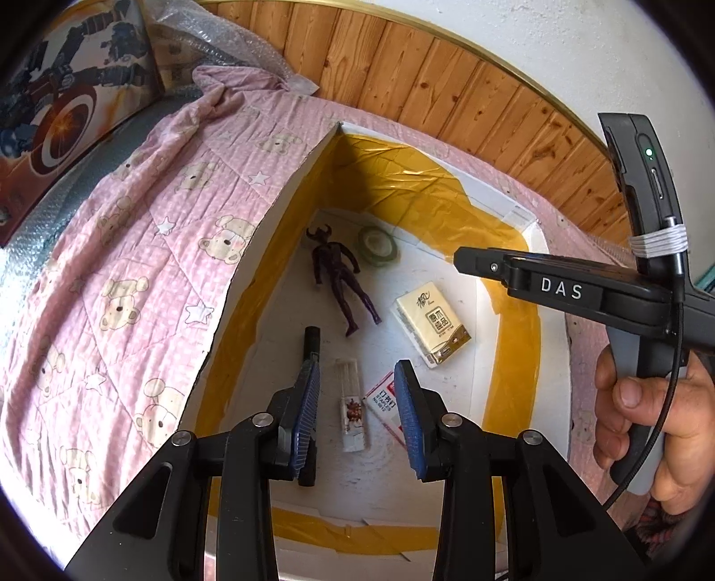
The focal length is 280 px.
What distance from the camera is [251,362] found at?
21.5 centimetres

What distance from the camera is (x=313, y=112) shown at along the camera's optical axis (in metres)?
0.415

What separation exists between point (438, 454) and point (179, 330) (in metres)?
0.228

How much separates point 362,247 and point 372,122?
1.030ft

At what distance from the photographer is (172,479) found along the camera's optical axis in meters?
0.048

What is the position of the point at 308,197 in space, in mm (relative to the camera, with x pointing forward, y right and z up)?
(227, -40, 85)

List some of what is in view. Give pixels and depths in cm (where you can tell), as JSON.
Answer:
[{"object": "clear narrow packet", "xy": [353, 402]}, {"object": "tape roll", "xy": [378, 246], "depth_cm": 30.2}, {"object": "white foam box", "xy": [554, 358], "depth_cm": 16.7}, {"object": "tissue pack", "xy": [431, 326], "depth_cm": 24.8}, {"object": "black marker", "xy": [312, 340], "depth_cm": 22.8}]

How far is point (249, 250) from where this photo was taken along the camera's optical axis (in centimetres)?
13.6

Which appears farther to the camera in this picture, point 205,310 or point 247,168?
point 247,168

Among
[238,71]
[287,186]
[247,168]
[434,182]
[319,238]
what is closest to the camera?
[287,186]

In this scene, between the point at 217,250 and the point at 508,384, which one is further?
the point at 217,250

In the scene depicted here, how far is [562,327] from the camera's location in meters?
0.170

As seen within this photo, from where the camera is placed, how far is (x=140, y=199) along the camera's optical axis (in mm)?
250

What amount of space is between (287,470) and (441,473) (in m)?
0.042

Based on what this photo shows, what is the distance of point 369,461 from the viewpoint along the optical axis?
0.203 metres

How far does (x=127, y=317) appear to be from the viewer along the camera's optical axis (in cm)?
19.5

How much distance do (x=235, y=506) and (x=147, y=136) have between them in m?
0.511

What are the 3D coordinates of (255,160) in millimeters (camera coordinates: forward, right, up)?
(323, -132, 182)
